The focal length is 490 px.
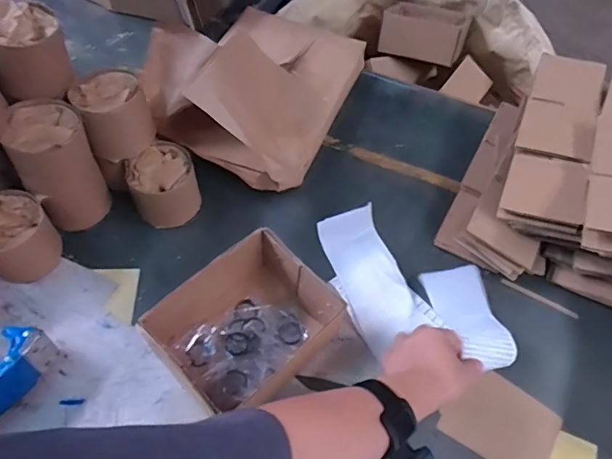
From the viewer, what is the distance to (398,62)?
1185 mm

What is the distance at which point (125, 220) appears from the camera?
0.716 metres

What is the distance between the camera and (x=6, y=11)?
591 mm

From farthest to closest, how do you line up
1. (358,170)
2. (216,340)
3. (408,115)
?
(408,115), (358,170), (216,340)

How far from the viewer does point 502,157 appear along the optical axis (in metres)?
0.704

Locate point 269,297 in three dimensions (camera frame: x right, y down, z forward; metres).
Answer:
(-0.048, 0.090, 0.656)

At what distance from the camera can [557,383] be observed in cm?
60.2

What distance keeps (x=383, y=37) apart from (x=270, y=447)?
105.4 centimetres

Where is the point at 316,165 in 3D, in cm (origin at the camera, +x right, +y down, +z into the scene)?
(1.7, -10.0, 76.4)

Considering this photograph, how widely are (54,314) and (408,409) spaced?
1.548 ft

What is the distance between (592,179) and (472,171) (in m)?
0.172

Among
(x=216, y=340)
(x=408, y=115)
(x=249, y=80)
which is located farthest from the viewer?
(x=408, y=115)

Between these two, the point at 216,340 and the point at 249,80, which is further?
the point at 249,80

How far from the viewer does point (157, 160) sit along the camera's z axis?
2.231ft

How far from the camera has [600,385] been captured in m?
0.594

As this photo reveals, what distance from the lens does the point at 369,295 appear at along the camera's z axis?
2.079ft

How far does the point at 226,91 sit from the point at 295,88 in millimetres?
173

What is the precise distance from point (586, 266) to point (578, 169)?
5.02 inches

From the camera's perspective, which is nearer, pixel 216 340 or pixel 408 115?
pixel 216 340

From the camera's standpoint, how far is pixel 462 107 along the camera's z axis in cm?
83.5

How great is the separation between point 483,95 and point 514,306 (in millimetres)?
621

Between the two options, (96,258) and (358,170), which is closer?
(96,258)

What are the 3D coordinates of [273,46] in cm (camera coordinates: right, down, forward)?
(-5.5, -30.7, 82.8)
